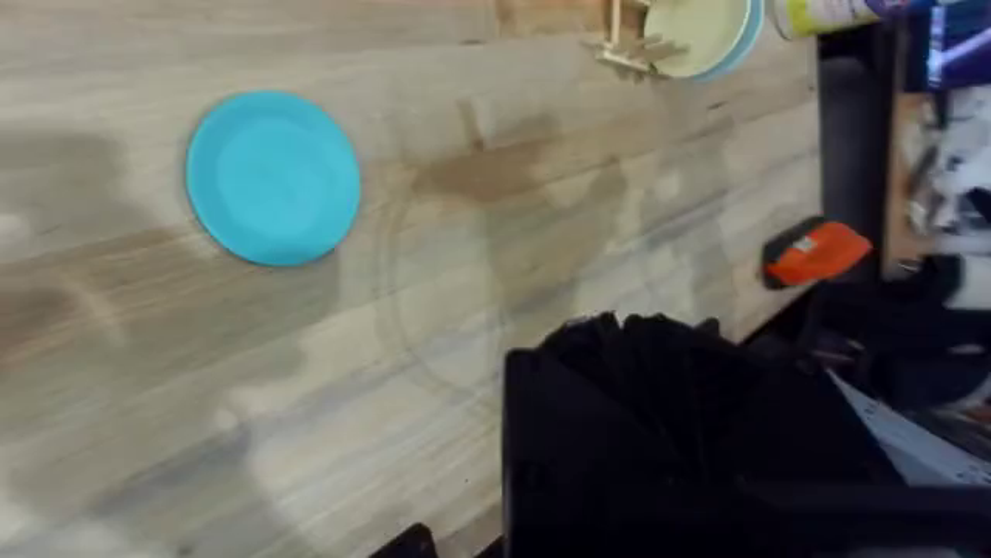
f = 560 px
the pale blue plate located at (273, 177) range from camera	37.8 centimetres.
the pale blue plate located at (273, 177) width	11.3 centimetres.
